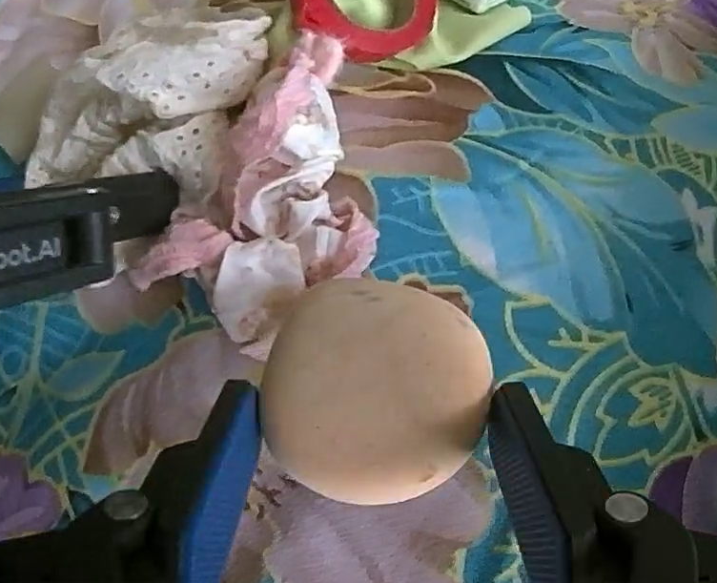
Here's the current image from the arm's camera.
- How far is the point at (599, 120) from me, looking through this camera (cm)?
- 19 cm.
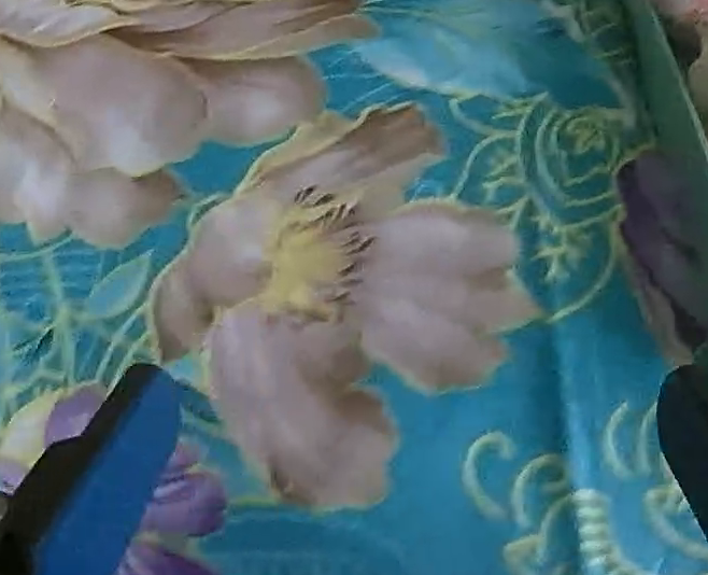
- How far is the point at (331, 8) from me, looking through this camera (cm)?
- 25 cm.
